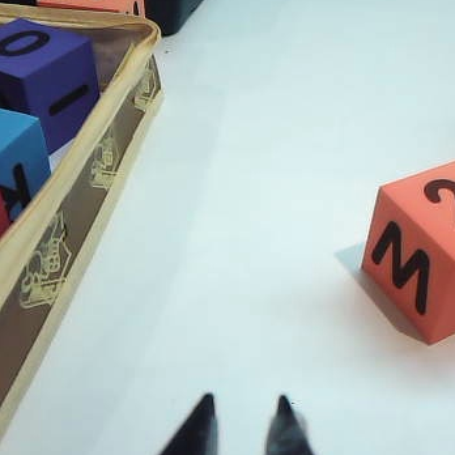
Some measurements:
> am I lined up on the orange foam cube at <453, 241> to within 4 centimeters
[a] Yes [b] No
b
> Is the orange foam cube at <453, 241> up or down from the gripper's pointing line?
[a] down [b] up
a
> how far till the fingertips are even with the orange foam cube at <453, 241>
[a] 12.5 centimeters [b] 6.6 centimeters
a
